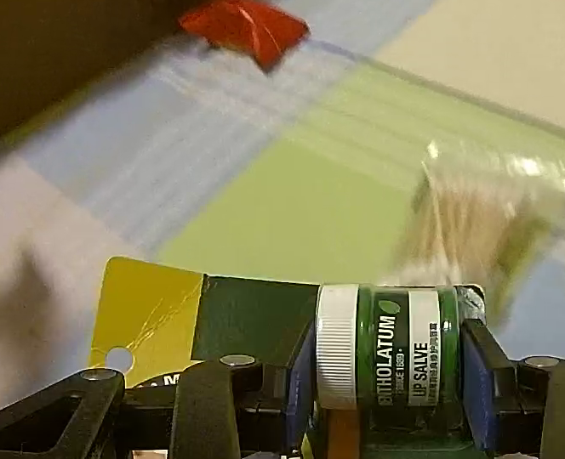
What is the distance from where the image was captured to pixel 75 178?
1.140 ft

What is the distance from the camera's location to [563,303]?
24.3 cm

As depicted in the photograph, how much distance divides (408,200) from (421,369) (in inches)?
7.00

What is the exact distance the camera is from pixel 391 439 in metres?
0.131

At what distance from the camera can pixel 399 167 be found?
1.015 feet

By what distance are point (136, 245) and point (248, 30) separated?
15.6 centimetres

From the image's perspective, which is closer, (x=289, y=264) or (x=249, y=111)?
(x=289, y=264)

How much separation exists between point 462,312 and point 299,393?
1.81 inches

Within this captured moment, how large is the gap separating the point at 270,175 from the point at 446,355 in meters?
0.208

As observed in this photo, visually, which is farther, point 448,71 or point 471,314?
point 448,71

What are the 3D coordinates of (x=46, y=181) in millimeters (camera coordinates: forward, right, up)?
(351, -137, 25)

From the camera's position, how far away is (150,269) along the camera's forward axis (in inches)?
6.52

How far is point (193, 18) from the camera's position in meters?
0.391

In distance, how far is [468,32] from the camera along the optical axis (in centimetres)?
37.1

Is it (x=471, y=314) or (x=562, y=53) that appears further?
(x=562, y=53)

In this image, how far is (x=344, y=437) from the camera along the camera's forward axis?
0.132 m

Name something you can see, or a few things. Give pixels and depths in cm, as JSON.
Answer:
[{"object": "green lip salve jar", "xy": [388, 341], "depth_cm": 12.8}, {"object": "cotton swab pack", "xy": [469, 223], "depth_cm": 26.0}]

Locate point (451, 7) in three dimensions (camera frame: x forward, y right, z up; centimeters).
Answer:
(39.2, 10.9, 14.7)
